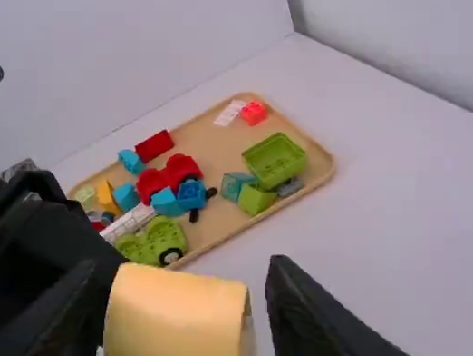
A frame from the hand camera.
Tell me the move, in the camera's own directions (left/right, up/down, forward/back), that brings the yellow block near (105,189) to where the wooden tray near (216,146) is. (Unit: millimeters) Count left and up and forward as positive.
-173, 66, 20

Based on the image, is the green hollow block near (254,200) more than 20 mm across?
Yes

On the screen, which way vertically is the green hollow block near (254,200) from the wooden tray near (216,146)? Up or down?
down

